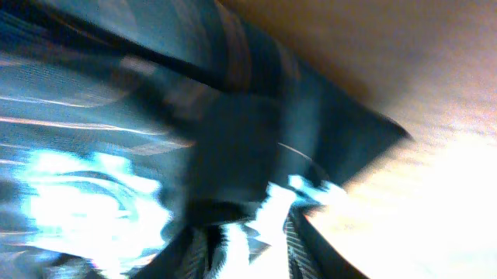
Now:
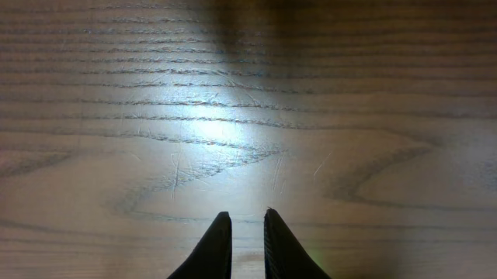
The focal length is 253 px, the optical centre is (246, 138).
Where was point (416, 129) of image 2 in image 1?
out of view
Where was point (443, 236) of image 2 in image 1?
out of view
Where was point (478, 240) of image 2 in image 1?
out of view
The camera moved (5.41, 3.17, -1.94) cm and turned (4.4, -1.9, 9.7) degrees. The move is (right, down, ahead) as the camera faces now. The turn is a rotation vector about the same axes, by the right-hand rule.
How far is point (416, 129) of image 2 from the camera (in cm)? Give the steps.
In image 1: out of view, so can't triangulate
Estimated depth ≈ 13.1 cm
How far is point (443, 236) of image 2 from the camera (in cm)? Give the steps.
In image 1: out of view, so can't triangulate
Estimated depth ≈ 18.6 cm
